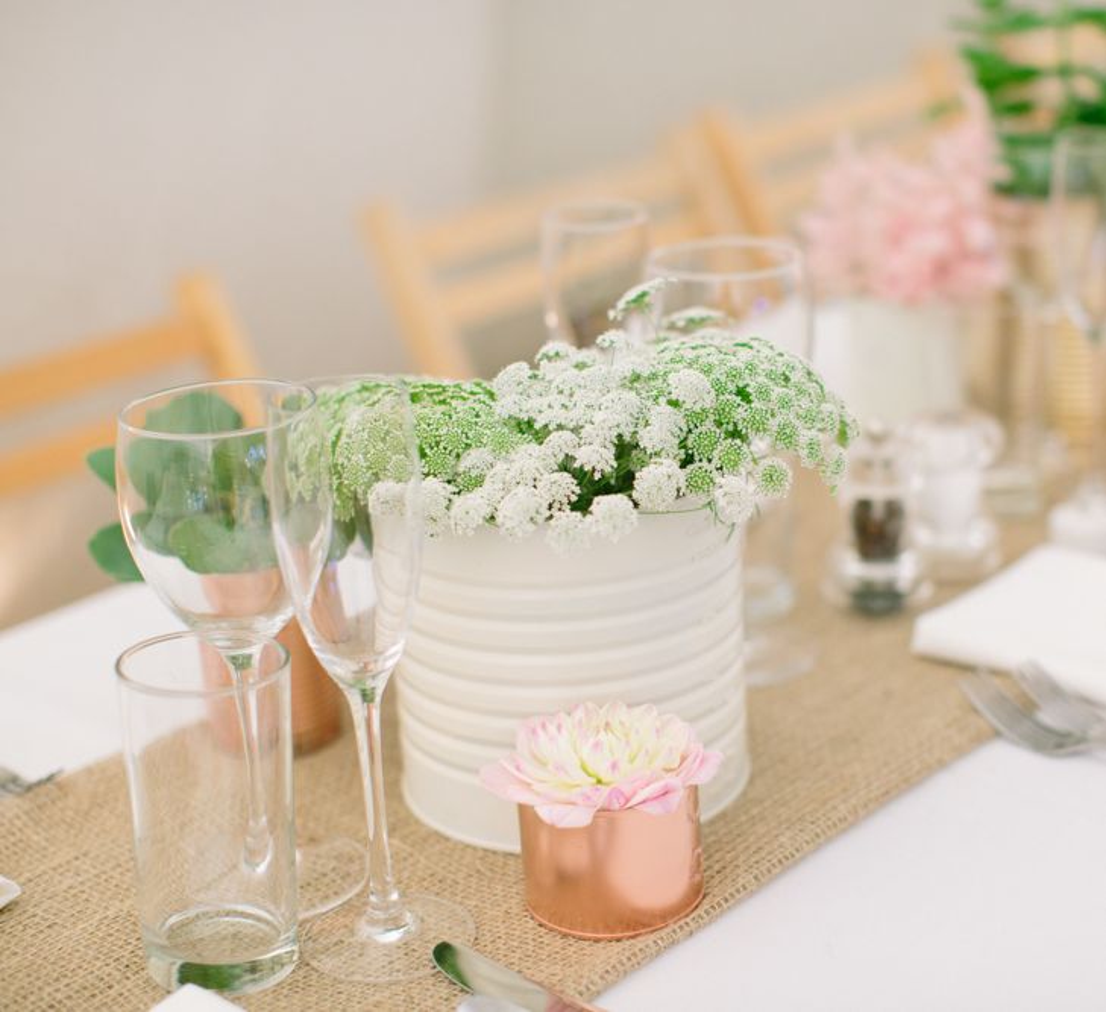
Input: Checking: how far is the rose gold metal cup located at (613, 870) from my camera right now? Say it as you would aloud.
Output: ninety-one centimetres
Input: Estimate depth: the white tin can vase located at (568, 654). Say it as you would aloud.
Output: ninety-five centimetres
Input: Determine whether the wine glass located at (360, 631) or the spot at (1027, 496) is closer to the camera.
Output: the wine glass located at (360, 631)
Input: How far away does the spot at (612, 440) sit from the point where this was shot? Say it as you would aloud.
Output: ninety-two centimetres
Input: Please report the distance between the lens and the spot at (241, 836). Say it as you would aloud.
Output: eighty-nine centimetres
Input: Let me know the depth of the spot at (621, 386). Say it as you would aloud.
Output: ninety-four centimetres
